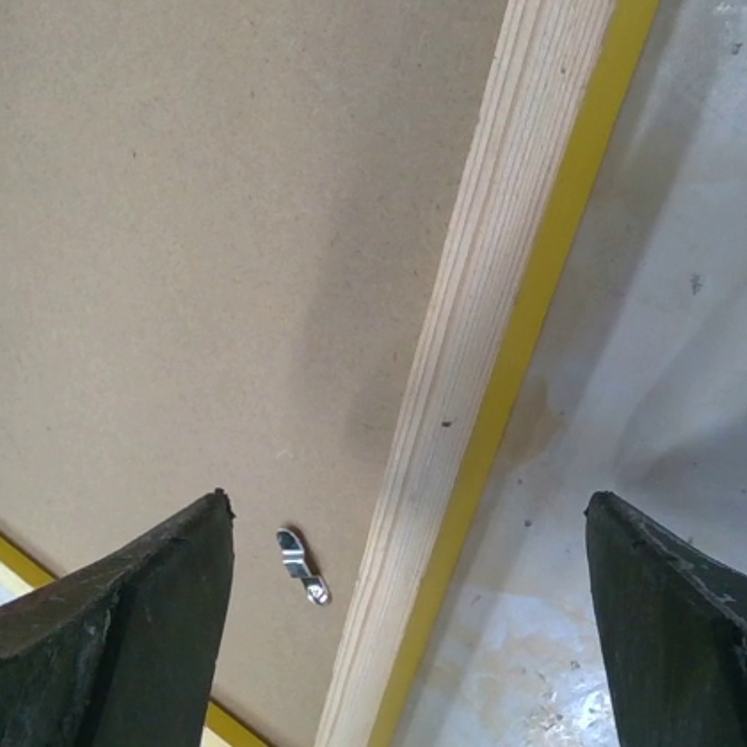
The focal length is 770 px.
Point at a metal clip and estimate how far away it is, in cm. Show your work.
Location: (296, 557)
Edge pixels: (280, 528), (320, 604)
Apparent size = √((320 - 280)² + (604 - 528)²) = 86 px
Actual size ≈ 2.4 cm
Distance = focal length · actual size / apparent size = 770 · 2.4 / 86 = 21.5 cm
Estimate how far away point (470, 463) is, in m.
0.161
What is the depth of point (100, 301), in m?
0.203
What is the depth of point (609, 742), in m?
0.183
